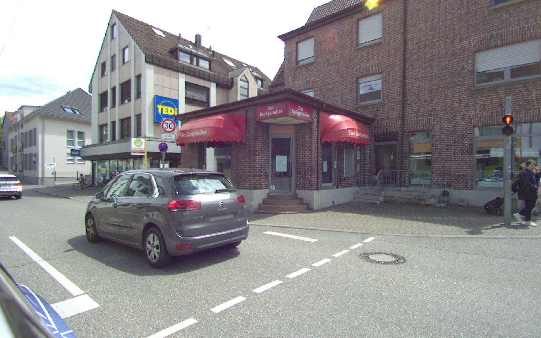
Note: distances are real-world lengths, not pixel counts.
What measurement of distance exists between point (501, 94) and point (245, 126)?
9.71m

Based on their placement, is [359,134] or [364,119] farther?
[364,119]

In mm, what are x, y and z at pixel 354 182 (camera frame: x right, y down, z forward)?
(4041, 648, 12864)

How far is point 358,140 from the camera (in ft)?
35.2

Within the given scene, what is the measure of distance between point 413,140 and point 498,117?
308 cm

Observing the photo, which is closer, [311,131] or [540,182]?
[540,182]

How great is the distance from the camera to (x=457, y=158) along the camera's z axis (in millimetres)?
11570

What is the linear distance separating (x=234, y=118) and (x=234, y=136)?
28.1 inches

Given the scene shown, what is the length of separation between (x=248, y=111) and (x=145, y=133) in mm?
13783

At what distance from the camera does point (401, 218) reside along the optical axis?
8.55m

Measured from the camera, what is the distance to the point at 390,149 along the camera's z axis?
17.9 meters

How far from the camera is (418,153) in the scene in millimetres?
15867

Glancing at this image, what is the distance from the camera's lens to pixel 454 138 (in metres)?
11.6

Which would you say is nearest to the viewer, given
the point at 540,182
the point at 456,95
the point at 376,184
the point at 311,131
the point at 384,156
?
the point at 540,182

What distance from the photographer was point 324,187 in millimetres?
11308

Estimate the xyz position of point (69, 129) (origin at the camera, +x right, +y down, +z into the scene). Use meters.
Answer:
(-25.23, -4.75, 36.01)

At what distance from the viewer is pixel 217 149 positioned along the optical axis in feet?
45.2

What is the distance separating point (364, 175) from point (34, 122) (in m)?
40.0

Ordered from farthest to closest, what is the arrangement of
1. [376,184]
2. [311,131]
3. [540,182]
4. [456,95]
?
[376,184] > [456,95] > [311,131] > [540,182]

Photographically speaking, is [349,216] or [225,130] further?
[225,130]

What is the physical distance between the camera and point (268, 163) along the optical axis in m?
10.6

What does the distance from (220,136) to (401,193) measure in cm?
784

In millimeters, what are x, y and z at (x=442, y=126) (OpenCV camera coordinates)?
(7462, -1718, 11923)
